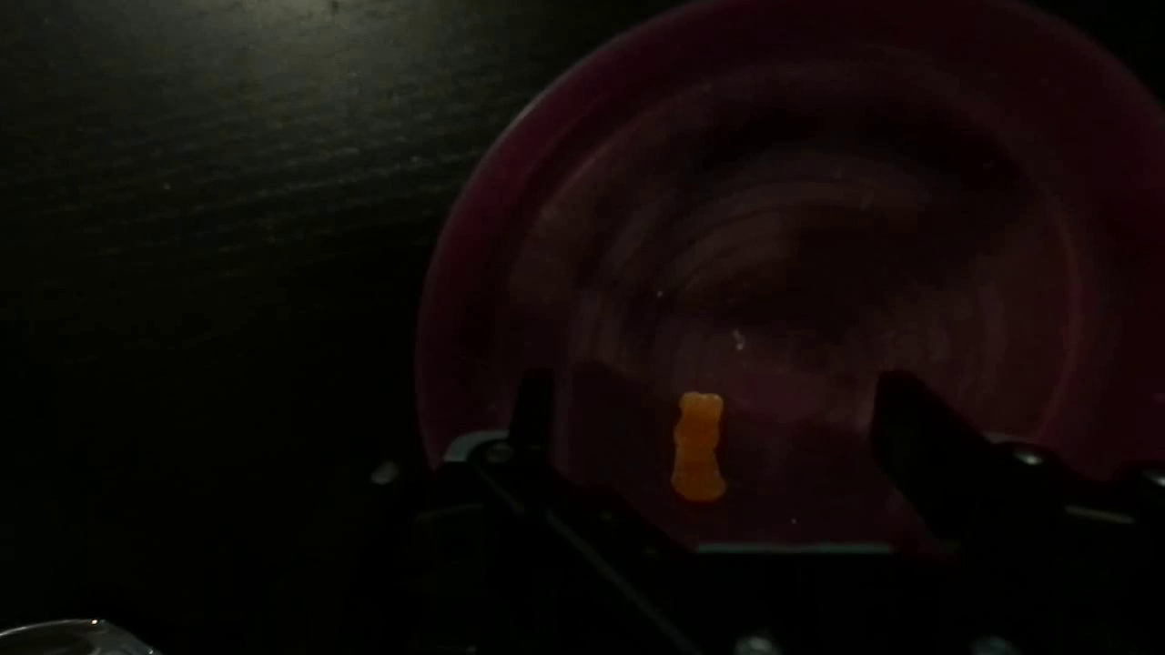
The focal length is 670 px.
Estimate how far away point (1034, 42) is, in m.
0.13
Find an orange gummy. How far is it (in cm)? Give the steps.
Location: (700, 446)
Edges: (698, 392), (698, 502)
Span in pixels = 502 - 392 = 110 px
Actual span ≈ 3.1 cm
Distance = focal length × actual span / span in pixels = 670 × 3.1 / 110 = 18.9 cm
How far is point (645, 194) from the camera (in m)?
0.16
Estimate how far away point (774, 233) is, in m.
0.16
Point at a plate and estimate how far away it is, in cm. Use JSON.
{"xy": [586, 186], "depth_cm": 16.2}
